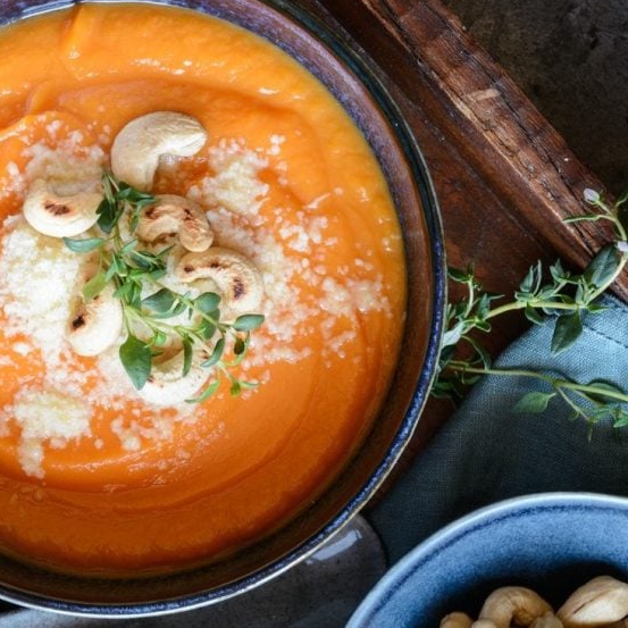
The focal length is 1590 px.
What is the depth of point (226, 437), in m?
0.379
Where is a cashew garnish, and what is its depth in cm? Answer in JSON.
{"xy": [153, 144], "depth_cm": 36.3}
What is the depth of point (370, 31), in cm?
39.6
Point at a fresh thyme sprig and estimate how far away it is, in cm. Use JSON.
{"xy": [159, 299], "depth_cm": 35.4}
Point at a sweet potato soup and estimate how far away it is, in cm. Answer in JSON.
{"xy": [23, 285], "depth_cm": 37.4}
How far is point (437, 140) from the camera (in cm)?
40.8
